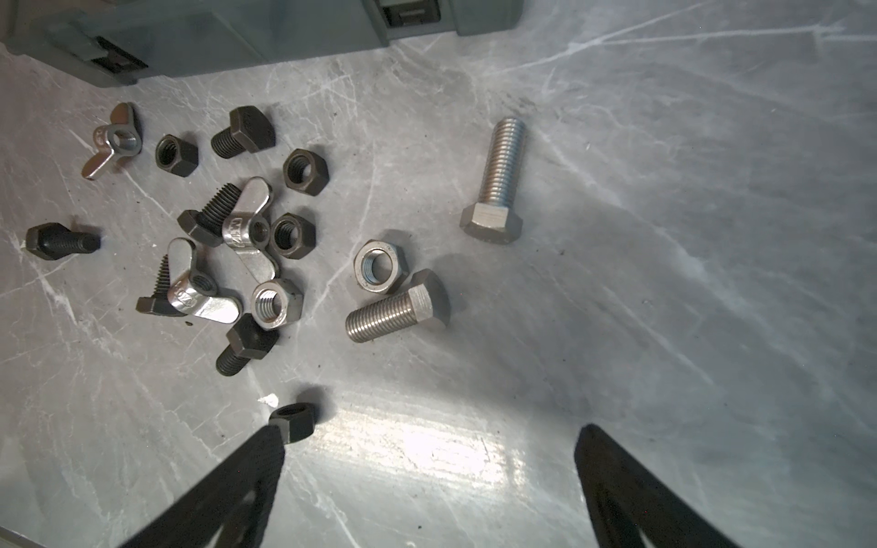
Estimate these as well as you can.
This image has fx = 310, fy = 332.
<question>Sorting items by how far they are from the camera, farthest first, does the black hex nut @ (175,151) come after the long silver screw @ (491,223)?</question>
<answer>no</answer>
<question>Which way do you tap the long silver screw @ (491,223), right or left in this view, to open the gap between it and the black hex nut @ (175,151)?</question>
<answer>right</answer>
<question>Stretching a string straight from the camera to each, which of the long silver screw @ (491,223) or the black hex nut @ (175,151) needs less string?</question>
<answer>the long silver screw</answer>
